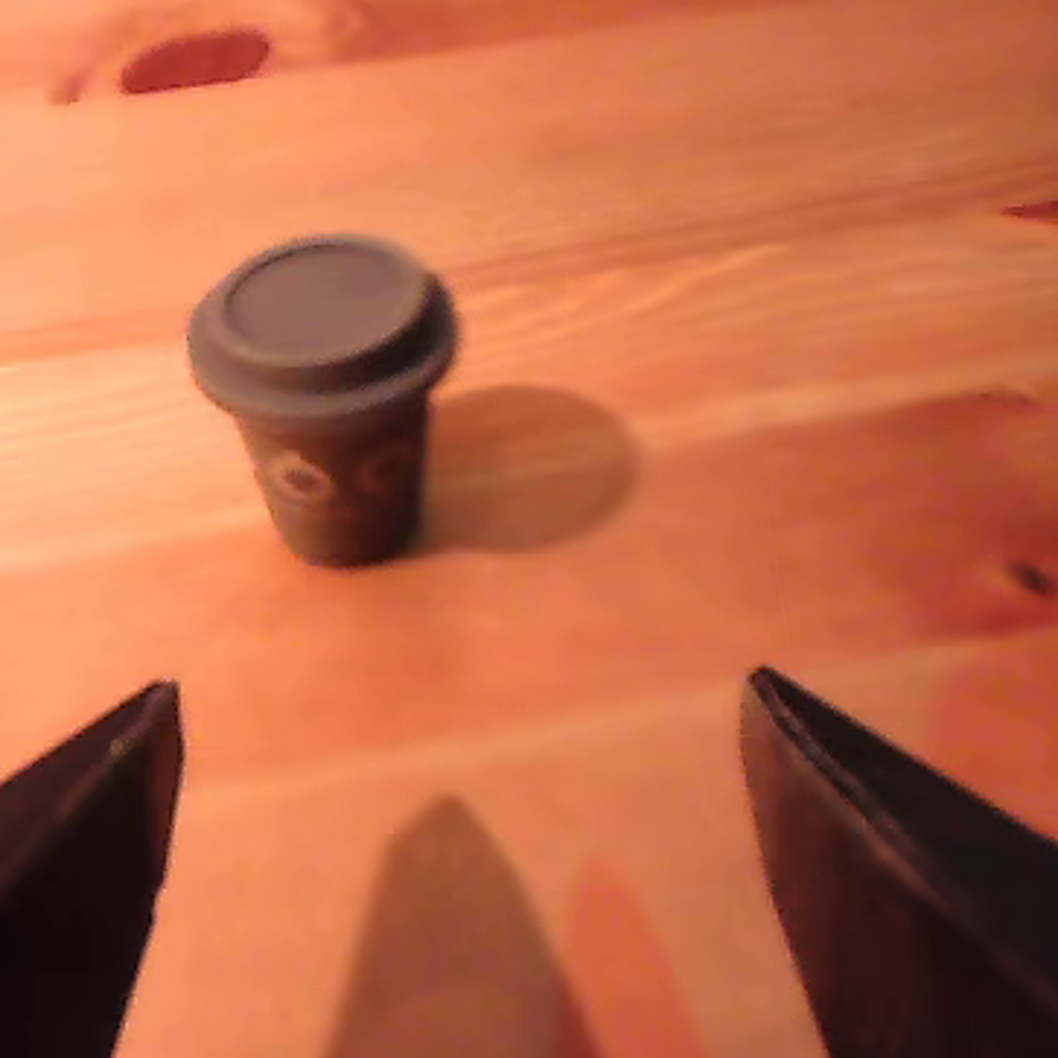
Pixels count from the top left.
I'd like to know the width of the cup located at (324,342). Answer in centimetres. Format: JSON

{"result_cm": 3.2}

